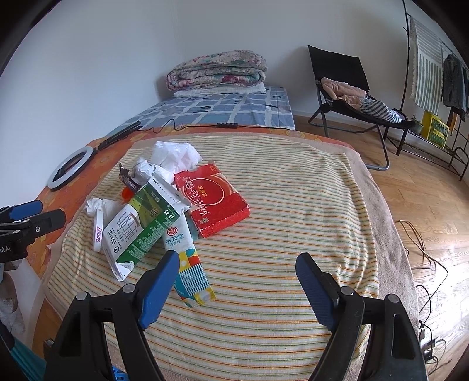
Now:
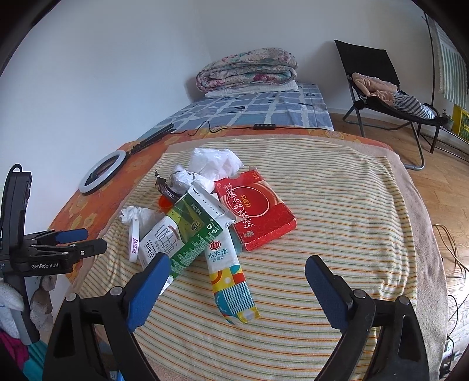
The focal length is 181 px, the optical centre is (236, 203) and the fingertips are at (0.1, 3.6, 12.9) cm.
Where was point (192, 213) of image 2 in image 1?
[151, 201]
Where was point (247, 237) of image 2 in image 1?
[202, 224]
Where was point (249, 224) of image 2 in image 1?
[205, 211]
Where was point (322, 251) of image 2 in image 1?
[277, 237]
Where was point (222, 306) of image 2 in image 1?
[179, 288]
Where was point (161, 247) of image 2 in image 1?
[123, 234]
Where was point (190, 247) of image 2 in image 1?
[148, 232]
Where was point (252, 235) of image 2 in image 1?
[207, 221]
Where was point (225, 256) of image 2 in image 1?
[181, 241]
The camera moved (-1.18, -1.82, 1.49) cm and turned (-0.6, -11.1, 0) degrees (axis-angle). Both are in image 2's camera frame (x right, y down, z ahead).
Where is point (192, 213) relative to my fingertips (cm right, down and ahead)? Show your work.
Match in image 1: (151, 201)
Lens distortion: small
With the camera's turn undone = (151, 201) rotated by (0.6, 11.1, 0) degrees = (191, 199)
Disparity in y = 199 - 213 = -14 px
Pixels from centre = 199 - 203 = -4 px
Depth = (focal length × move down - pixels from centre × move ahead) / disparity = (181 × (-1.82) - (-4) × 1.49) / (-14) = (-329.42 - (-5.96)) / (-14) = -323.46 / (-14) = 23.1 cm
Right of the camera = (x - centre x) × depth / focal length = (192 - 236) × 23.1 / 181 = -5.6 cm
Down from the camera = (y - centre y) × depth / focal length = (213 - 203) × 23.1 / 181 = 1.3 cm
Offset = (right, down, depth) - fingertips = (-5.6, 1.3, 23.1) - (0.1, 3.6, 12.9) = (-5.7, -2.3, 10.2) cm
Between the fingers? no
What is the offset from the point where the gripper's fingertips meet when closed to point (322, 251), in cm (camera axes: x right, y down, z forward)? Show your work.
Match in image 1: (277, 237)
Lens distortion: too large to triangulate
Depth ≈ 20.9 cm
Right of the camera ≈ 11.2 cm
Down from the camera ≈ 6.2 cm
Offset = (right, down, depth) - fingertips = (11.2, 6.2, 20.9) - (0.1, 3.6, 12.9) = (11.1, 2.6, 8.0) cm
Between the fingers? no
